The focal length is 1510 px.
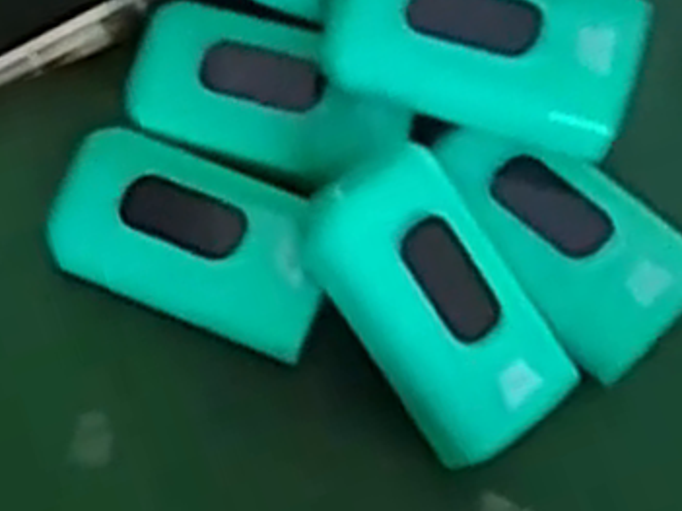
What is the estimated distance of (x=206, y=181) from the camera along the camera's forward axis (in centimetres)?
35.2

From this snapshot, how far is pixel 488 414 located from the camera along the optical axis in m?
0.34

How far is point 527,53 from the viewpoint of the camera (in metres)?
0.35

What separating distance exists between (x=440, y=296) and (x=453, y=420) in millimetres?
27

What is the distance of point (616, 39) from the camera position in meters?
0.35

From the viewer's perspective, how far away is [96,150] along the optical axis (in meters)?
0.36

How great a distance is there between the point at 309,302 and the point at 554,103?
0.07 m

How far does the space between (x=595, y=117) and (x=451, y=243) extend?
0.152 ft

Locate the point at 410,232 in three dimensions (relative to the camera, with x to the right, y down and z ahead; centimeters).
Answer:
(1.4, -0.5, 33.0)

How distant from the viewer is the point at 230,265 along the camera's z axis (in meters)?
0.34

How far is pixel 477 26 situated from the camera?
347 mm

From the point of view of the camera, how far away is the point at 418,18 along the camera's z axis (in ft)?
1.13

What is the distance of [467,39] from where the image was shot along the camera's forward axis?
1.136 ft

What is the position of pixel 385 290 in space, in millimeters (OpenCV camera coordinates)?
(9, 8, 330)

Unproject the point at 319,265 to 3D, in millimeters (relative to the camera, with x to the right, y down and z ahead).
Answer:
(-5, 2, 331)

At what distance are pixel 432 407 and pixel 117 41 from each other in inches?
4.78

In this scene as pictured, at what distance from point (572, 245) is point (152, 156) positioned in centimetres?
9.7
